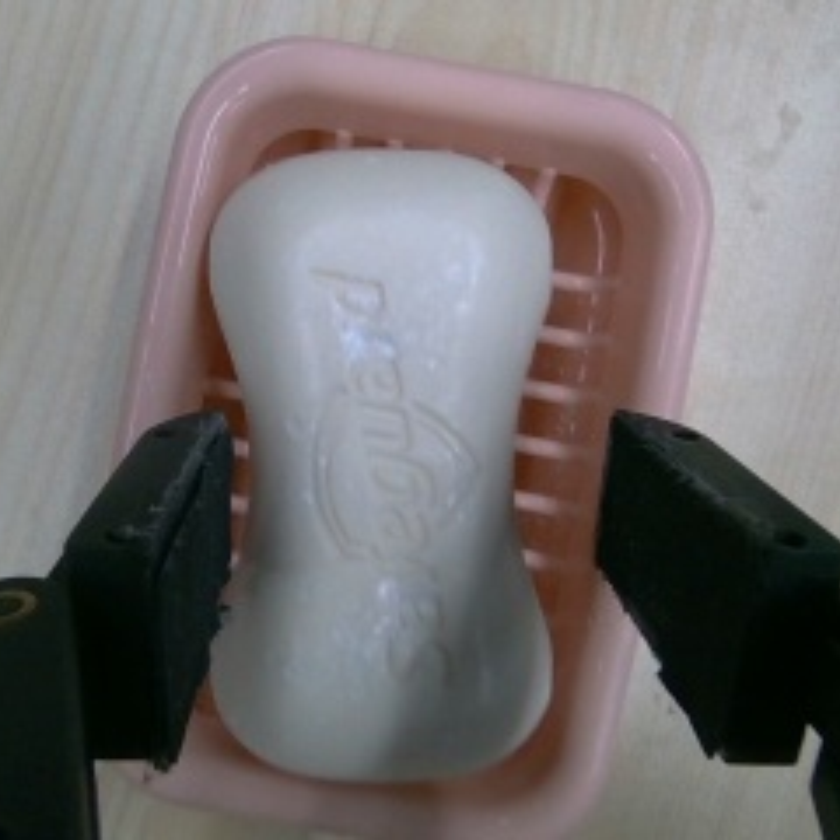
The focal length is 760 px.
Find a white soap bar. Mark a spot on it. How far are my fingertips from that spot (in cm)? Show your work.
Where the fingertips would meet: at (415, 470), depth ≈ 11.4 cm
White soap bar: at (379, 246), depth ≈ 10.3 cm
Ahead = object depth - fingertip depth = 10.3 - 11.4 = -1.1 cm
Right of the fingertips ≈ -0.6 cm
Down from the fingertips ≈ -3.1 cm
Total distance = √(ahead² + right² + down²) = √((-1.1)² + (-0.6)² + (-3.1)²) = 3.3 cm
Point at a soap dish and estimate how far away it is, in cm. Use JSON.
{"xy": [306, 96], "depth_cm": 12.0}
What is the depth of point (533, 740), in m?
0.12
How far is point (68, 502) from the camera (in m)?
0.15
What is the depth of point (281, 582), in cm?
10.5
